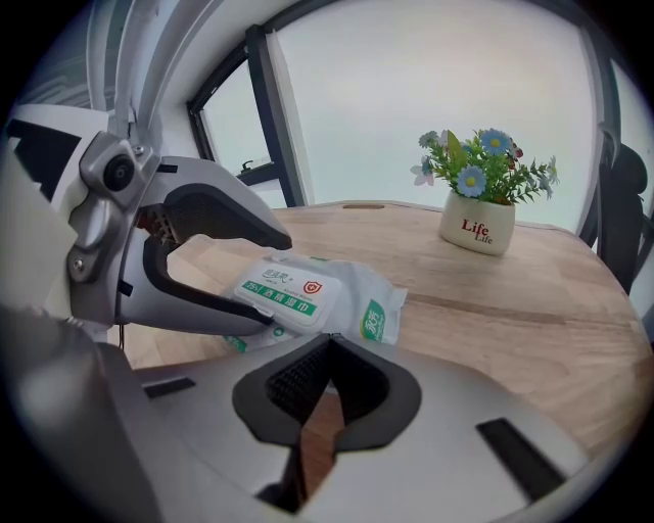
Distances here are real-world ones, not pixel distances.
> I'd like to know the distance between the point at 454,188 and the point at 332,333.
26.2 cm.
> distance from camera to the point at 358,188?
75.2 cm.
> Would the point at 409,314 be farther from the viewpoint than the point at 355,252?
No.
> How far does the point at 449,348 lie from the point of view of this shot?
10.3 cm.
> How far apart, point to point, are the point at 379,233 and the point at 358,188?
57.2 cm.
